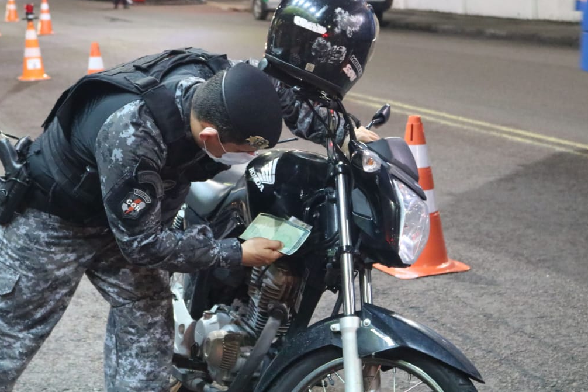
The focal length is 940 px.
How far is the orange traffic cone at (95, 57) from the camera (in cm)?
1043.8
